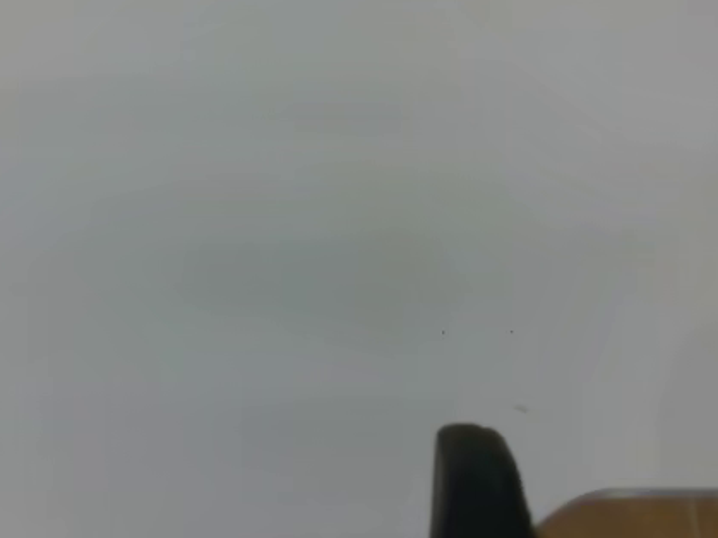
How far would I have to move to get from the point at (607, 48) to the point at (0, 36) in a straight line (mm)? 319 mm
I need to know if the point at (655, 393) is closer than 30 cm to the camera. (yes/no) No
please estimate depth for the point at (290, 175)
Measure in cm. 52.2 cm
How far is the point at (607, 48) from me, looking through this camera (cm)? 55.9 cm
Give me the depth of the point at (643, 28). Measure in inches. 22.2 in
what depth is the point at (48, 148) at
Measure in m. 0.523 m
